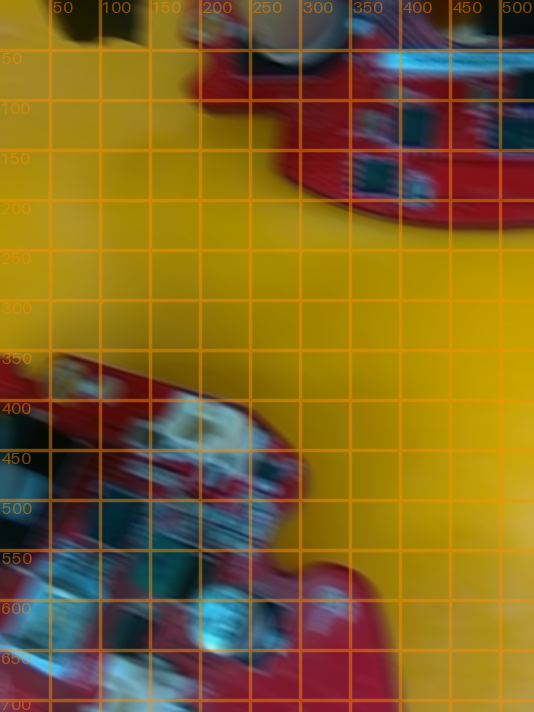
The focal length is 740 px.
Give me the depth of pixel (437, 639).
81 mm
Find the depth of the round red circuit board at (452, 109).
104 mm
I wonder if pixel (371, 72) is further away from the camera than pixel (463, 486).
yes
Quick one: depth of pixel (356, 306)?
99 mm
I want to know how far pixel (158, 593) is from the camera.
74 mm
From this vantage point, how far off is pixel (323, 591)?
73 mm
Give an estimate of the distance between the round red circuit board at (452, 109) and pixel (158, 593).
76 mm
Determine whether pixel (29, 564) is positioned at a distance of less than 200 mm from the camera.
yes
